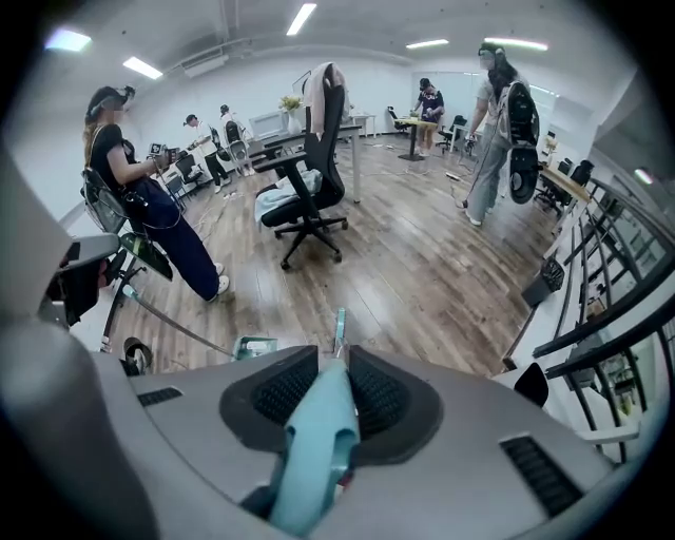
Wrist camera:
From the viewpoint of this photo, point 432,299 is 89.4 cm away.
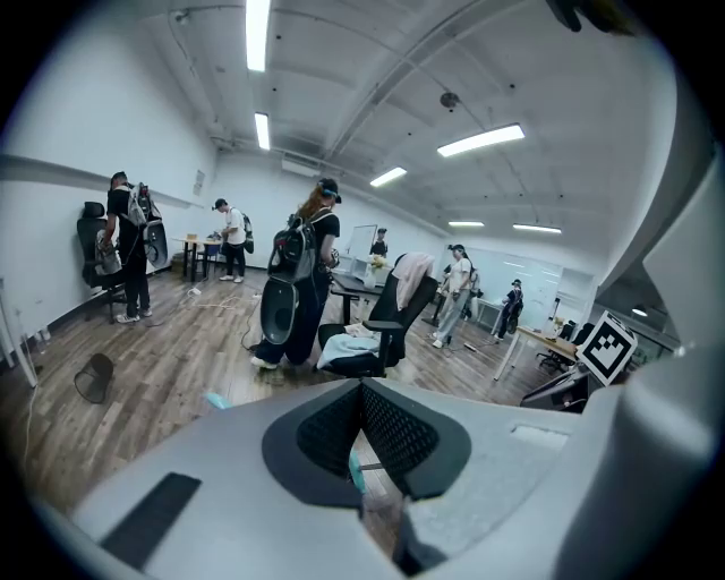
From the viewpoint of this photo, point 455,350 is 247.8 cm away.
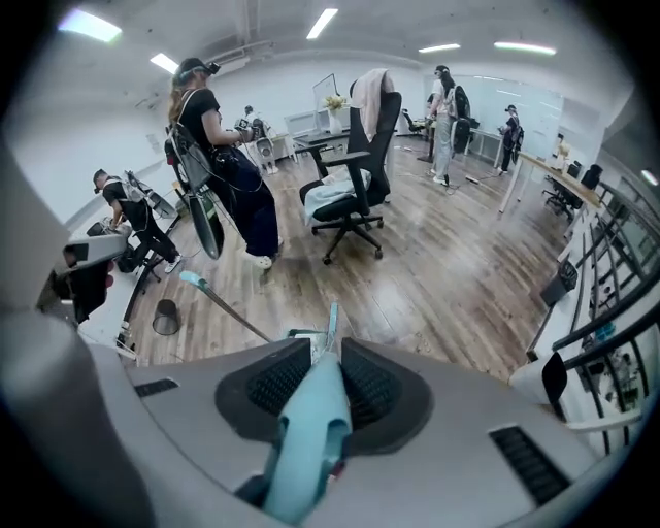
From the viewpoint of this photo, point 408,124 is 406.5 cm away.
